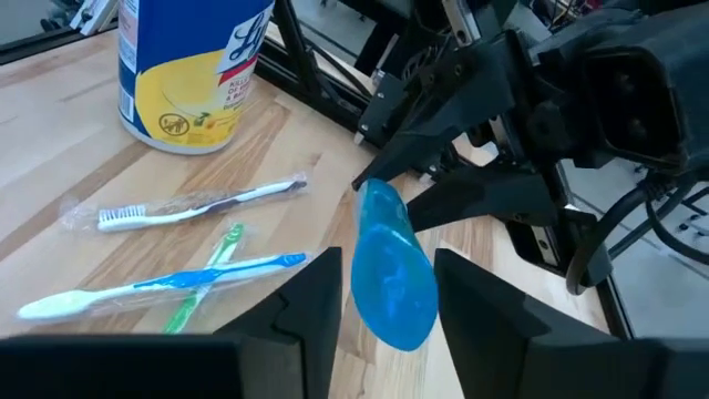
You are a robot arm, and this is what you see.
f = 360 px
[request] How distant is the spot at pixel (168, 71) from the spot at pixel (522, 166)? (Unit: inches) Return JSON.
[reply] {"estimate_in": 10.3}
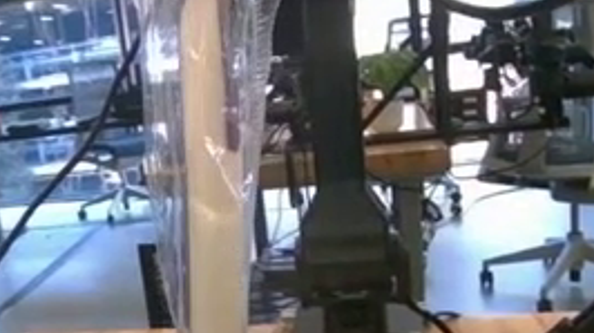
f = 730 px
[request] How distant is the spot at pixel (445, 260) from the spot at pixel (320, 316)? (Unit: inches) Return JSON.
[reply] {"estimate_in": 108.5}
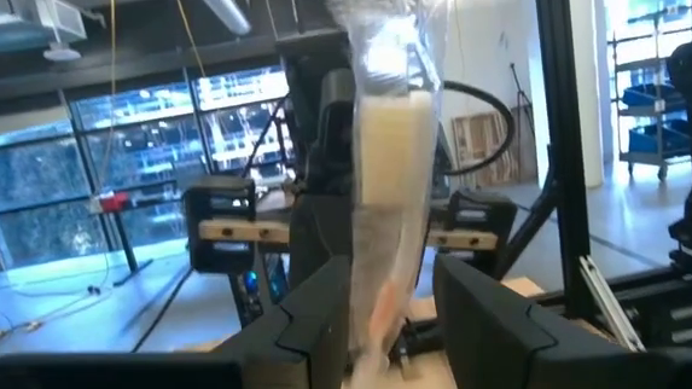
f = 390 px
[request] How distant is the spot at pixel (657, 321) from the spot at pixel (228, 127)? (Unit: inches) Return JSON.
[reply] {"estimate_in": 162.1}
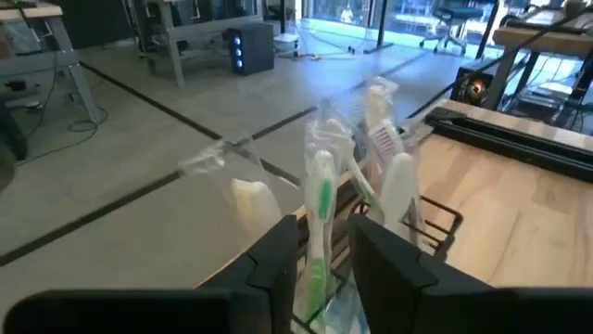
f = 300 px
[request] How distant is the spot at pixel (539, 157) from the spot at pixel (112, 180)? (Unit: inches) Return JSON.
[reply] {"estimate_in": 79.0}
